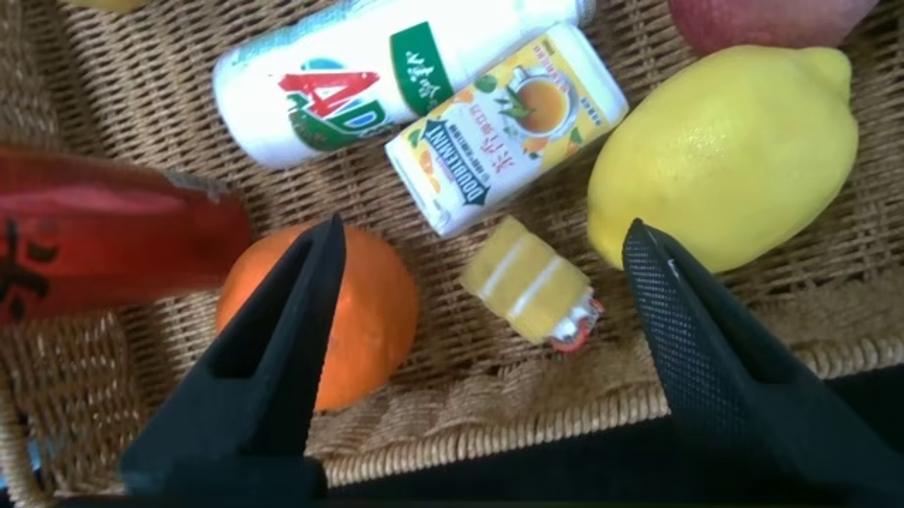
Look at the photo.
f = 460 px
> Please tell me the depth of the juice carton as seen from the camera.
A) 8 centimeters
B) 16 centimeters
B) 16 centimeters
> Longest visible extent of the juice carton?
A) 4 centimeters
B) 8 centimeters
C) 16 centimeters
B) 8 centimeters
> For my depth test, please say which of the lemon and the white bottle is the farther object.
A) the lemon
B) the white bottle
B) the white bottle
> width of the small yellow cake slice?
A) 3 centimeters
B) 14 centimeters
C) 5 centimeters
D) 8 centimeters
A) 3 centimeters
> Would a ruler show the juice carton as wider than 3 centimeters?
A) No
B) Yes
B) Yes
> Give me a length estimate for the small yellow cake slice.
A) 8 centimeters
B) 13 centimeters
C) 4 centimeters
C) 4 centimeters
